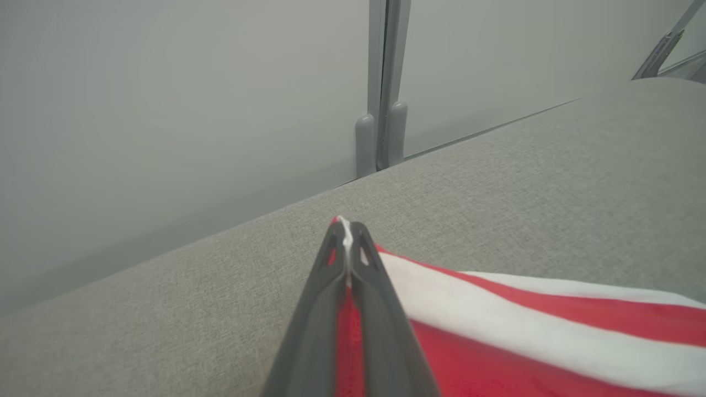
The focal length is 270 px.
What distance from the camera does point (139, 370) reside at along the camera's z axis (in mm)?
154

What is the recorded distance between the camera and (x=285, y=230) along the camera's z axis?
0.222 meters

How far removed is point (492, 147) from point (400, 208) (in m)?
0.133

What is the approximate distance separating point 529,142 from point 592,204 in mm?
91

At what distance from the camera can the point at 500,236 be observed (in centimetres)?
20.1

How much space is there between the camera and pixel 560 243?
0.195m

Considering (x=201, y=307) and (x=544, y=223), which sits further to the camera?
(x=544, y=223)

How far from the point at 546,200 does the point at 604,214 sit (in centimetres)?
4.4

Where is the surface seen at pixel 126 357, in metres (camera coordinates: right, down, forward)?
(-0.139, 0.090, 0.159)

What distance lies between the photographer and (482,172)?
9.88 inches

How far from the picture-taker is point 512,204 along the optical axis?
22.2cm

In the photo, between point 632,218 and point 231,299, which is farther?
point 632,218

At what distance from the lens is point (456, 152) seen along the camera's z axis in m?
0.276

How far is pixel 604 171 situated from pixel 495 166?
9.9 cm

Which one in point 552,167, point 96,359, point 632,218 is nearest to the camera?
point 96,359

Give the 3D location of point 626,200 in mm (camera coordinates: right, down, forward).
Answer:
(231, -10, 220)

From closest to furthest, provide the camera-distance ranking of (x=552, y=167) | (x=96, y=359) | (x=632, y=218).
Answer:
(x=96, y=359)
(x=632, y=218)
(x=552, y=167)

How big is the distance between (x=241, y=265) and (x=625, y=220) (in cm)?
30.2

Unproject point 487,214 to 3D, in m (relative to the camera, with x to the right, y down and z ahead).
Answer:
(0.108, 0.002, 0.217)

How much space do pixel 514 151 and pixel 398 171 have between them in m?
0.121

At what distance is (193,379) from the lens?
5.91 inches

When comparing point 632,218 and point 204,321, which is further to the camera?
point 632,218

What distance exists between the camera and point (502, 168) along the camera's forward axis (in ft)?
0.831
